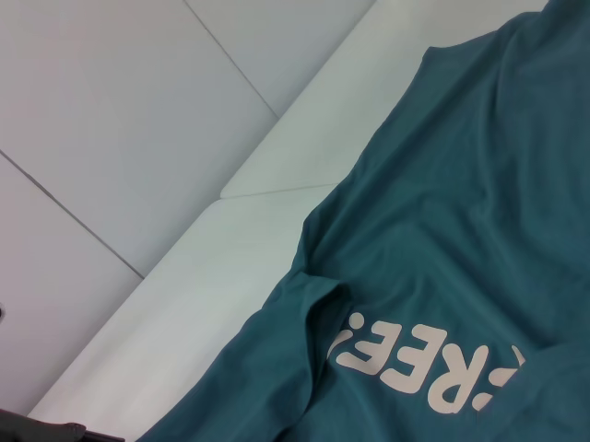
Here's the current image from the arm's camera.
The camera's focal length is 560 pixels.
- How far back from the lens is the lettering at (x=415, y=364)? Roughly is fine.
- About 39 cm.
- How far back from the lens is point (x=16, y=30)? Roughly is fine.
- About 80 cm.
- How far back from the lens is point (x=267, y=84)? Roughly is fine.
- About 104 cm.
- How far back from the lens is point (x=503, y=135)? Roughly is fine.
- About 52 cm.
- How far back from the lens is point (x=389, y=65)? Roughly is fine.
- About 87 cm.
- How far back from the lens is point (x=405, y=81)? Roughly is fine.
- About 78 cm.
